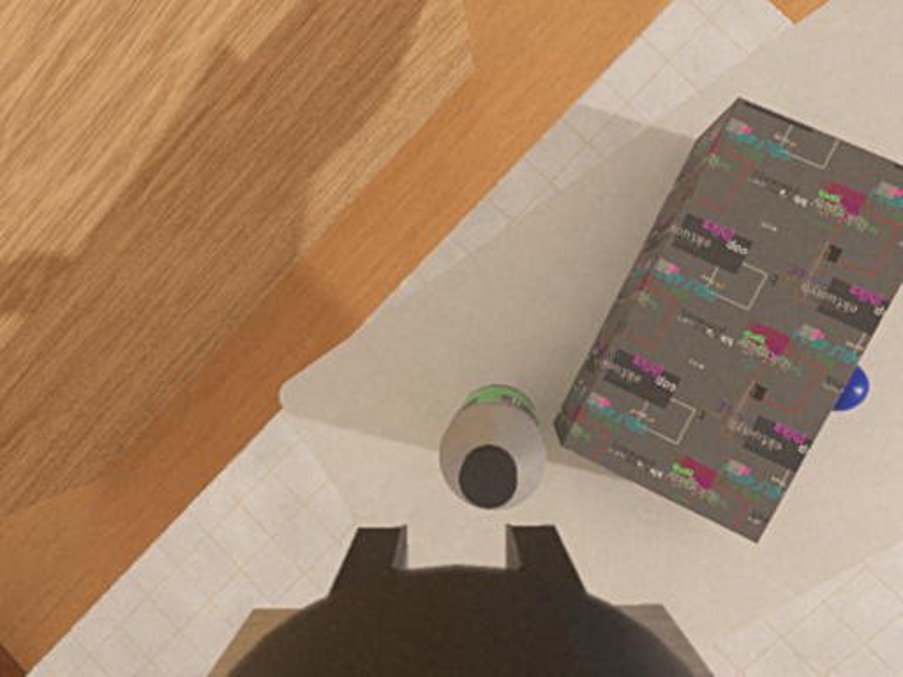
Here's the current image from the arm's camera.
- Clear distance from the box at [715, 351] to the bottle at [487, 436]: 1.0 centimeters
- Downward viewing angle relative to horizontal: 83 deg
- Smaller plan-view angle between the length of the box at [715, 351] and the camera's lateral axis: 64 deg
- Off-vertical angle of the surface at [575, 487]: 90 deg
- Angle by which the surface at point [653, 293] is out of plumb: 89 deg
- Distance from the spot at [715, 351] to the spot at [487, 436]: 14.7 centimeters
